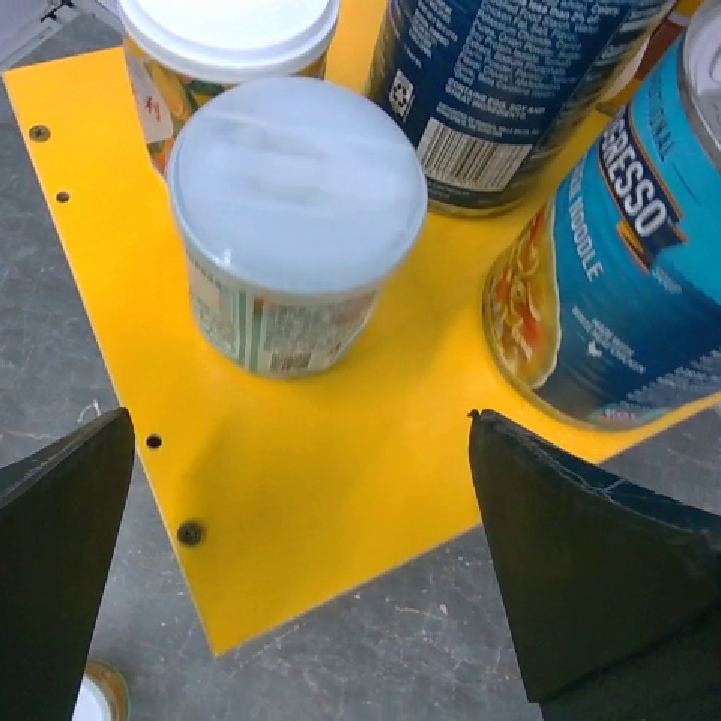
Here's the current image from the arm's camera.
### If the gripper visits the blue-labelled can at 488,83 and then comes home, is the homeward part of the trip rightward as seen from the wrist camera?
no

### For 'the gripper does not have the blue-labelled can at 488,83 on its ___ side' to be inaccurate in the camera view, which word goes in the blank, left or right?
right

### If the pale lid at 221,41 swapped spots with whatever lies at the centre of the frame, would the pale lid head left or right?
right

### If the wrist turned the camera away from the pale lid, would it be turning right or left?
right

